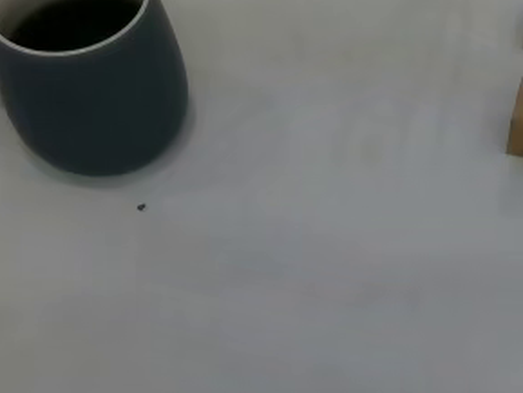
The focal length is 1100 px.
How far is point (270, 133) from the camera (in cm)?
59.6
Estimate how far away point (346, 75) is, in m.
0.62
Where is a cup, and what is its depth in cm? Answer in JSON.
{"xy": [85, 67], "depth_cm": 51.4}
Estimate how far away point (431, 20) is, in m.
0.64
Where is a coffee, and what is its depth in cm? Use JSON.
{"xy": [82, 20], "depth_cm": 56.9}
